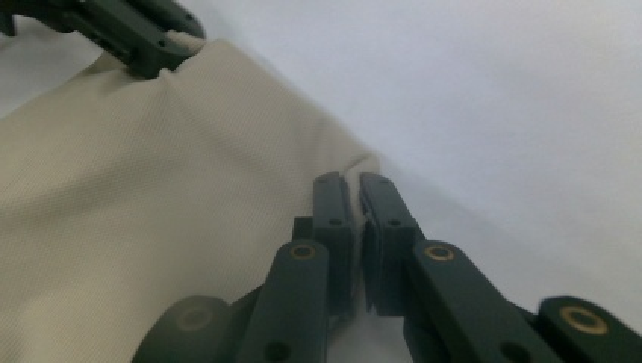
distance camera to the cloth near (150, 188): 4.4 inches
pixel (370, 230) distance from lens: 3.1 inches
more distant of pixel (421, 112) / pixel (143, 304): pixel (421, 112)
pixel (100, 256) distance to camera: 4.1 inches
depth of pixel (123, 17): 5.0 inches
pixel (146, 153) z-depth: 4.4 inches
